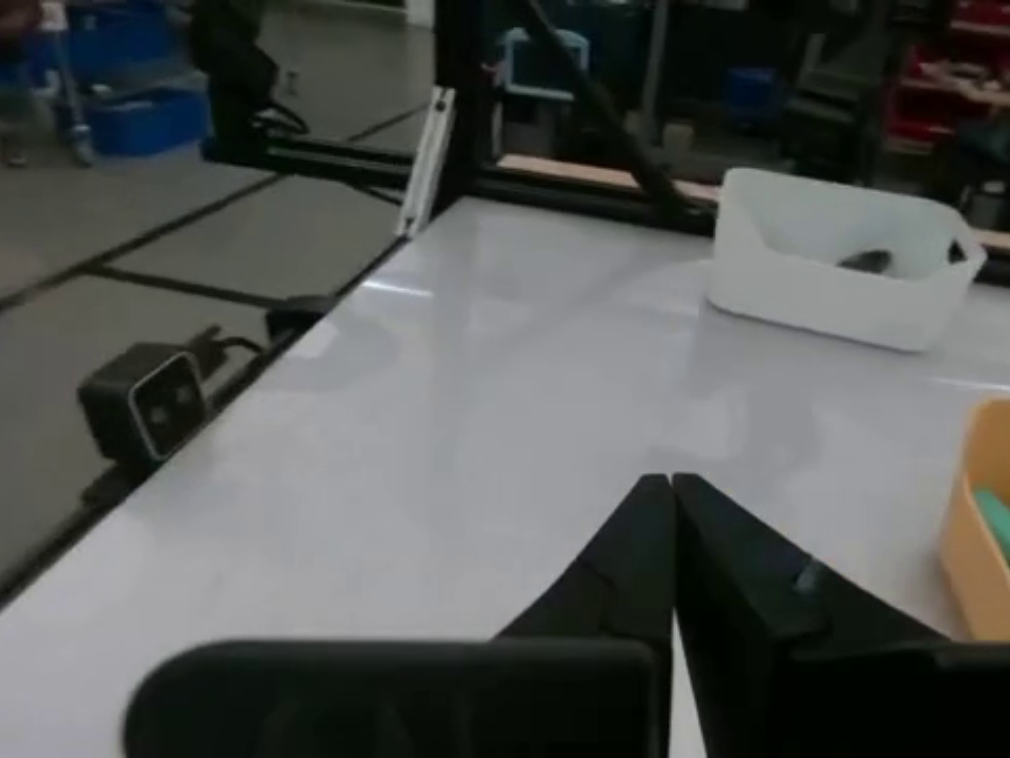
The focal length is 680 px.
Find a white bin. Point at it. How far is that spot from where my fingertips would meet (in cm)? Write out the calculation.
Where the fingertips would meet: pixel (666, 497), depth ≈ 10.9 cm
White bin: pixel (838, 285), depth ≈ 50.6 cm
Forward = object depth − fingertip depth = 50.6 − 10.9 = 39.7 cm
Right of the fingertips ≈ 16.7 cm
Down from the fingertips ≈ -9.0 cm
Straight-line distance = √(forward² + right² + down²) = √(39.7² + 16.7² + (-9.0)²) = 44.0 cm
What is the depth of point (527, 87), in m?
2.536
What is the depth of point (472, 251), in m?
0.586
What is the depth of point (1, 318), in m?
1.894
